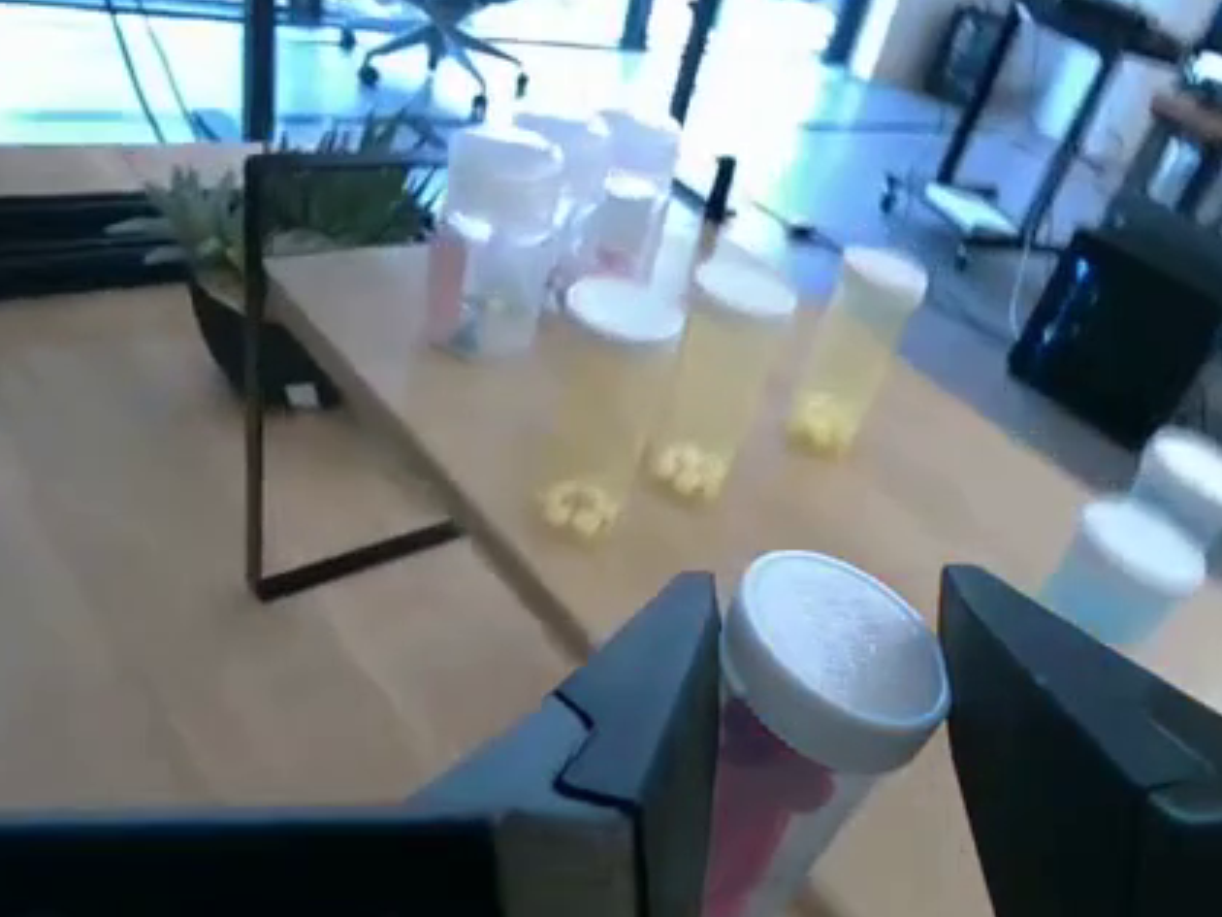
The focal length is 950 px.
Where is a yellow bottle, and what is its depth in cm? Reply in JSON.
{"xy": [885, 280], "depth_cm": 26.9}
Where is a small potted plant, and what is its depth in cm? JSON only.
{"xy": [356, 208], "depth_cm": 46.3}
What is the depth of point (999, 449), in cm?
34.4
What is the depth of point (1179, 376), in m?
2.509
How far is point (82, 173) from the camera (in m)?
0.584
